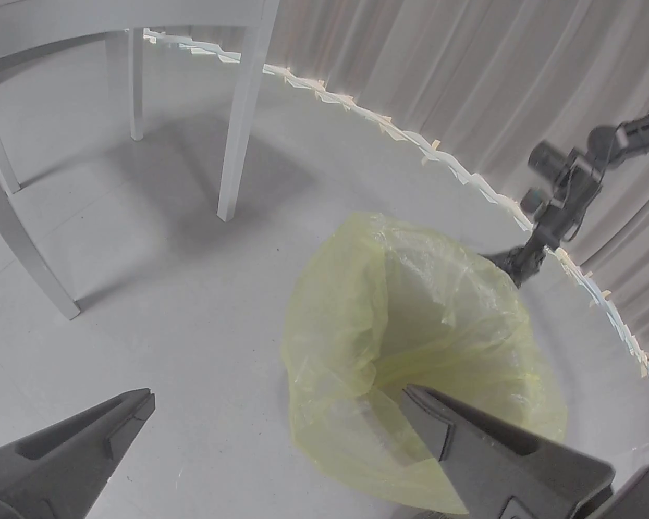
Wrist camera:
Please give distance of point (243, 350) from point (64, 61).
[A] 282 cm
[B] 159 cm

[B] 159 cm

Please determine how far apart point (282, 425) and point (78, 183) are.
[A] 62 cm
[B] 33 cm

[A] 62 cm

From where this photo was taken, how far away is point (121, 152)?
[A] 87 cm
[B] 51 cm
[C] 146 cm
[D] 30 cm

[B] 51 cm

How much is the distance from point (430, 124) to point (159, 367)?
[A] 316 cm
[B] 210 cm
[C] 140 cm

[C] 140 cm

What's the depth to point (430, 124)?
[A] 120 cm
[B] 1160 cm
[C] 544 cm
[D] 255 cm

[A] 120 cm

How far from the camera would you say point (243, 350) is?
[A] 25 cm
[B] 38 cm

[B] 38 cm

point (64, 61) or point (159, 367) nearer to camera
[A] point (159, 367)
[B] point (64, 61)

[A] point (159, 367)

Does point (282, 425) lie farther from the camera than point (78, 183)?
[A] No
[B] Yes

[A] No

